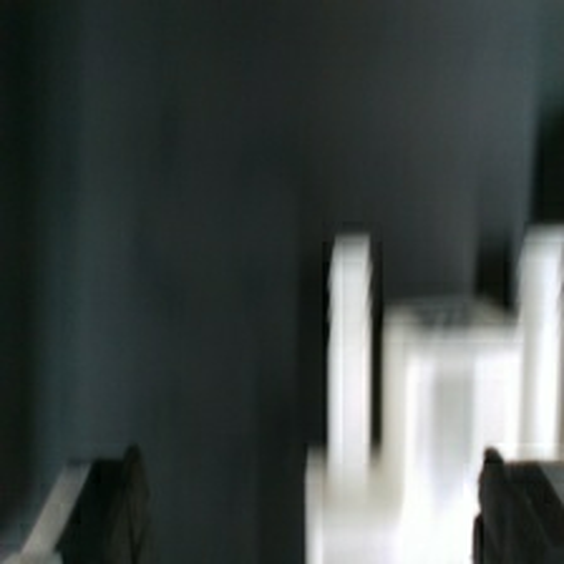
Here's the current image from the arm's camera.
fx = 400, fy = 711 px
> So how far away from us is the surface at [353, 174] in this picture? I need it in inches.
Approximately 6.3 in
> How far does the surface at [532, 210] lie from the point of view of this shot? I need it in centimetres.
Approximately 16.3 cm
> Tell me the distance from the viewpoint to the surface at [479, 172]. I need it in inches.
Approximately 6.3 in
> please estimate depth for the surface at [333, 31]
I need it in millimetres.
Approximately 157 mm
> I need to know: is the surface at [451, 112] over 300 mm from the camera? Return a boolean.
False
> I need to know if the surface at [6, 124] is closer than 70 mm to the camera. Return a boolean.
False
